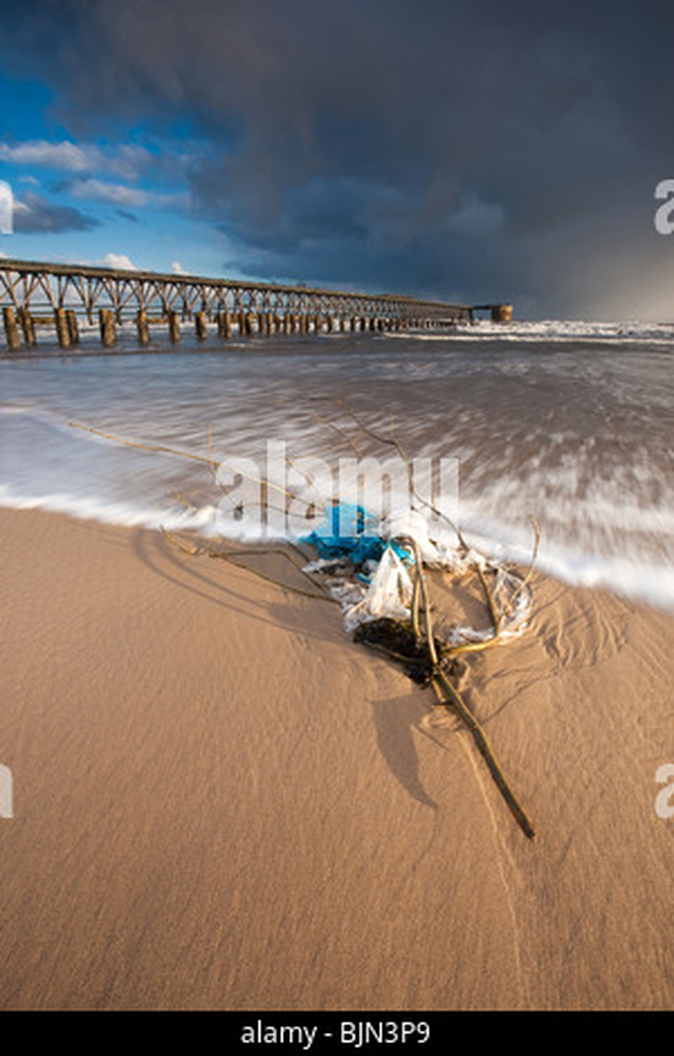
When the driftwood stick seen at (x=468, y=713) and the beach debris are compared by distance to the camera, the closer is the driftwood stick.
